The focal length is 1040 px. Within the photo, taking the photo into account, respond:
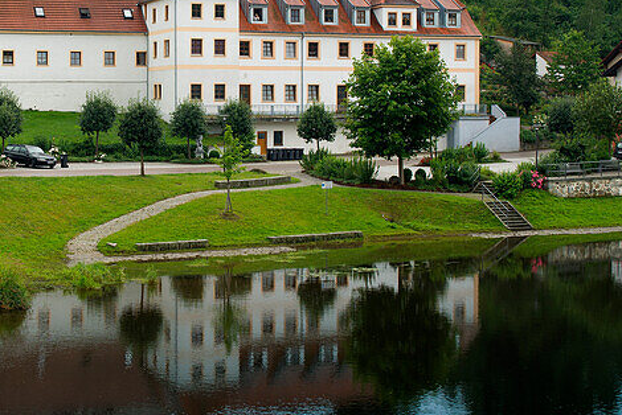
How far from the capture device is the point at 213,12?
51.4 meters

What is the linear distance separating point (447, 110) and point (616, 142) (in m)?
13.7

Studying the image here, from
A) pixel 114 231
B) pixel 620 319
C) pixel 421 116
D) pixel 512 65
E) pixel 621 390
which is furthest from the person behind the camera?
pixel 512 65

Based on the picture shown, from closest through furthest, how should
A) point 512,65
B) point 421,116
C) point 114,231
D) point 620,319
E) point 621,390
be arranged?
point 621,390 < point 620,319 < point 114,231 < point 421,116 < point 512,65

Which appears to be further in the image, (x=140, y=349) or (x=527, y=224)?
(x=527, y=224)

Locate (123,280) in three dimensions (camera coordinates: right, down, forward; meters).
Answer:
(-5.16, 2.03, 28.46)

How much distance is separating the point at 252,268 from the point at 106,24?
26240mm

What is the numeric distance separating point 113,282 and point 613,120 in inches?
1110

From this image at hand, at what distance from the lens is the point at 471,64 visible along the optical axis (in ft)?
192

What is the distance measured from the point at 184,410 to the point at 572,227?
2657 centimetres

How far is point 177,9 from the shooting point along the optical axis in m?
50.6

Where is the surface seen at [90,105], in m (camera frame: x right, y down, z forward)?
(-9.38, -4.36, 43.46)

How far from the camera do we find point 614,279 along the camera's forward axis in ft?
107

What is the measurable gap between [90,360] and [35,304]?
5.31 meters

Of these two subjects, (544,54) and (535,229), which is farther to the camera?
(544,54)

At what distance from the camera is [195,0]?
167 ft

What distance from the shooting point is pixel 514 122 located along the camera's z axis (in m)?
55.7

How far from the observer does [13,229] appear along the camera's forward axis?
103 ft

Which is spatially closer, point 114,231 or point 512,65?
point 114,231

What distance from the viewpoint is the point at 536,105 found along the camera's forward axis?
6318 centimetres

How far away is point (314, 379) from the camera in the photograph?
20639 mm

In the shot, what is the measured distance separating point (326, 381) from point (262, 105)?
3317cm

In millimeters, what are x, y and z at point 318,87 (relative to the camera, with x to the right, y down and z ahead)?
(344, -6195, 53931)
